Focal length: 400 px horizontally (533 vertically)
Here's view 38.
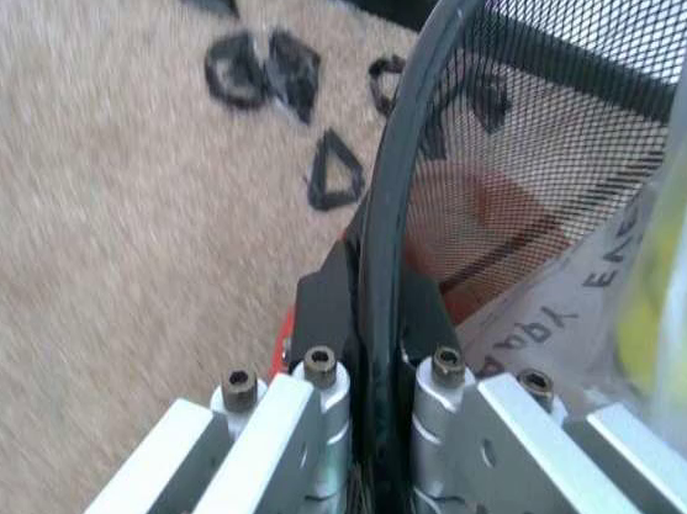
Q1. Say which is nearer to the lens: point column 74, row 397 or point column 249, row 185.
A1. Point column 74, row 397

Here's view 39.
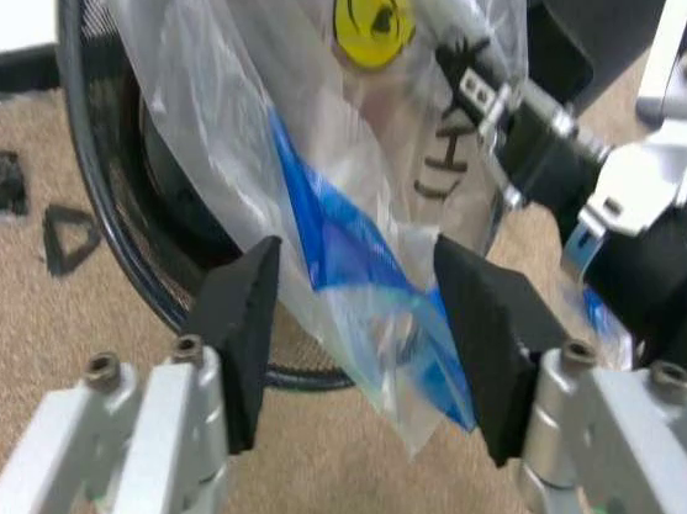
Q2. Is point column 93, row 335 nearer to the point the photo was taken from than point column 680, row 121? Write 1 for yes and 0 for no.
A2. 0

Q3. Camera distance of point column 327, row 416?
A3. 48.6 centimetres

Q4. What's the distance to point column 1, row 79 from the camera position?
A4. 44.4 centimetres

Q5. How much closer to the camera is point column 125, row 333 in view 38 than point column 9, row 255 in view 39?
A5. 9.4 centimetres

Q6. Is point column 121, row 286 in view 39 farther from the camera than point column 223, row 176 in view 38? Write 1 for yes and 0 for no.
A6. 1

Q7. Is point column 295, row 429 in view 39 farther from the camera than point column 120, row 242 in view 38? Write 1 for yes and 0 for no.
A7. 1

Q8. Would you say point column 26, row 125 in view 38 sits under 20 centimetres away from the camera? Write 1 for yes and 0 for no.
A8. 0

